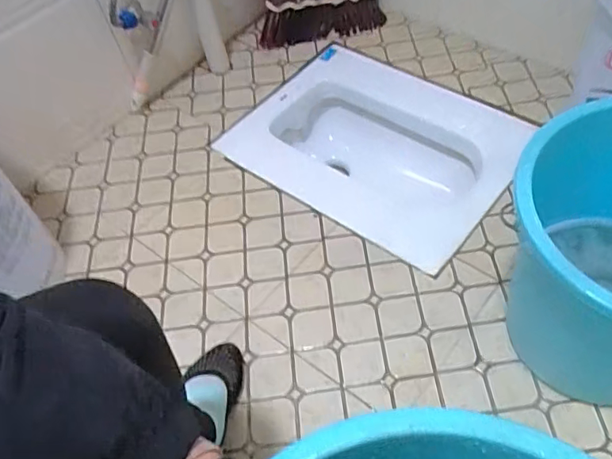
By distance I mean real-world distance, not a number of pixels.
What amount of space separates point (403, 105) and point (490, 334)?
0.570 meters

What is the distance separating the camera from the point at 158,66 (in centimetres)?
124.7

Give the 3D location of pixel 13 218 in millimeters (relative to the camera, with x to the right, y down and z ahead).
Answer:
(-458, -14, 870)

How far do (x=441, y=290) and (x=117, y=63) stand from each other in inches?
29.74

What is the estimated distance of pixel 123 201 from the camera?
3.649 ft

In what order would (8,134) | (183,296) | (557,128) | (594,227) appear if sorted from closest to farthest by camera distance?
(557,128), (594,227), (183,296), (8,134)

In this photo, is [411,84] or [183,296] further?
[411,84]

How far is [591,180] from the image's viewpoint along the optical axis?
28.11 inches

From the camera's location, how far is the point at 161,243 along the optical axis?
1.031 m

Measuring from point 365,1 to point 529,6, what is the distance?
1.298 feet

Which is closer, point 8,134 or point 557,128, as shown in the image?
point 557,128

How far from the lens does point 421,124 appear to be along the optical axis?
115.5 centimetres

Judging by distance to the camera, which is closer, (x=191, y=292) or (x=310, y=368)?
(x=310, y=368)

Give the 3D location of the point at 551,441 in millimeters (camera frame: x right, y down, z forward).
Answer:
(179, 155, 359)

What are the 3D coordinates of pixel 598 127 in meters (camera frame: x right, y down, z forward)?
(0.368, -0.127, 0.646)

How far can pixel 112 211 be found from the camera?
1101 mm

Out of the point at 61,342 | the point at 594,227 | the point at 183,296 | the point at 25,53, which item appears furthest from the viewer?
the point at 25,53

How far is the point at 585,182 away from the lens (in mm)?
721

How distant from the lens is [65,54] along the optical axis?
3.491 ft

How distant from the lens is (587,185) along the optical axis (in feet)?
2.370

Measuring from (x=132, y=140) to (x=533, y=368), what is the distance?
918mm

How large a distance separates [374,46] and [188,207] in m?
0.665
